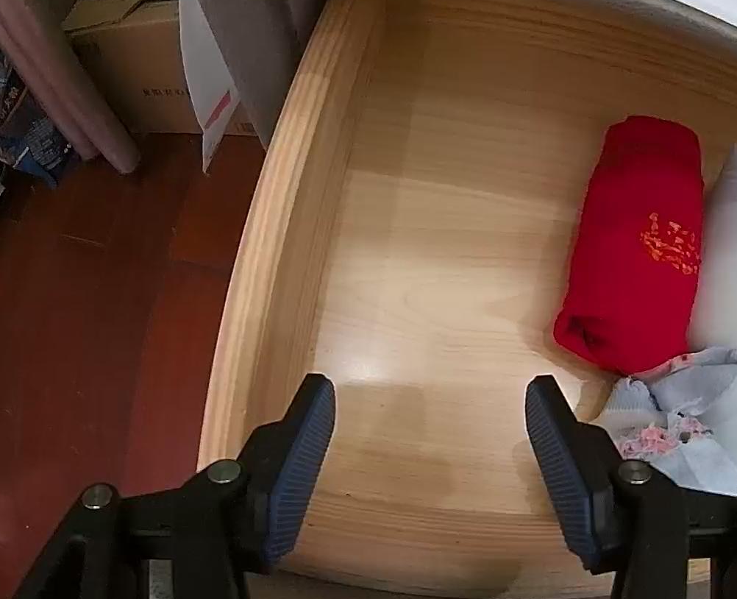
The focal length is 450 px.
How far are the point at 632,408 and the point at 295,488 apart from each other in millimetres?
152

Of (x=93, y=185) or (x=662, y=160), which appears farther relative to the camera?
(x=93, y=185)

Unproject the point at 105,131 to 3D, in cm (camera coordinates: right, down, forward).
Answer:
(-35.0, -20.5, 48.9)

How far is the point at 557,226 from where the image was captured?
22.0cm

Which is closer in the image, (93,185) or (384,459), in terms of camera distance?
(384,459)

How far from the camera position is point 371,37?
0.724 feet

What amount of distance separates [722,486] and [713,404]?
0.126 feet

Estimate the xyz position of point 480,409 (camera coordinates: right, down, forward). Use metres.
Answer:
(0.051, 0.052, 0.204)

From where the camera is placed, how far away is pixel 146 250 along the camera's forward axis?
0.59 metres

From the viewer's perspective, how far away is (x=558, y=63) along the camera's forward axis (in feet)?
0.79

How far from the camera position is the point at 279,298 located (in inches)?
6.17

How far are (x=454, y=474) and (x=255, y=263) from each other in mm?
131

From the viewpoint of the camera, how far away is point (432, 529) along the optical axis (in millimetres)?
154

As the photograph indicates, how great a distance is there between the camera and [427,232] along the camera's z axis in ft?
0.73

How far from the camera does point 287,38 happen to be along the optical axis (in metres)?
0.17

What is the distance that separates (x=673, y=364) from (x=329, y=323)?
0.16m

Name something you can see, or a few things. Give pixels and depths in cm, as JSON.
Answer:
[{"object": "wooden drawer", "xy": [282, 232], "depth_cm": 15.3}, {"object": "red-brown floor stand cardboard boxes", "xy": [133, 63], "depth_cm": 45.3}]

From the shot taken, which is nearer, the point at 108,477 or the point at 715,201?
the point at 715,201
